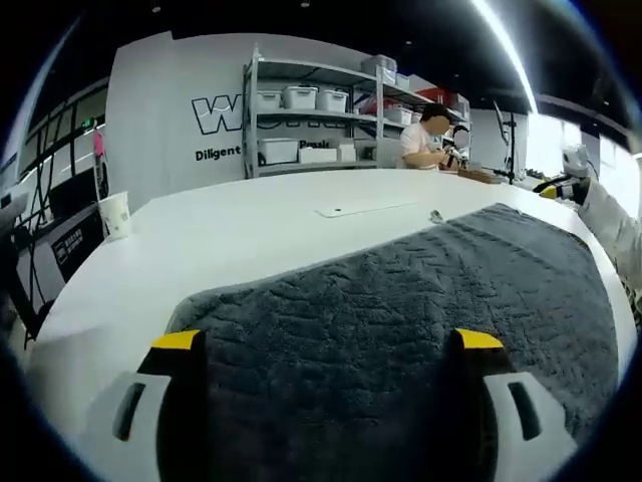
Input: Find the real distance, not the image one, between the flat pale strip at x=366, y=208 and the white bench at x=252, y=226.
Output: 7.7 inches.
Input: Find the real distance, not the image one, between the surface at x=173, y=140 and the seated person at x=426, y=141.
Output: 97.0 inches.
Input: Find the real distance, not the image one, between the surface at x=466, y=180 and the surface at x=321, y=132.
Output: 84.0 inches.
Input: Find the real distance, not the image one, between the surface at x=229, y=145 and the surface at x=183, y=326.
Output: 97.8 inches.
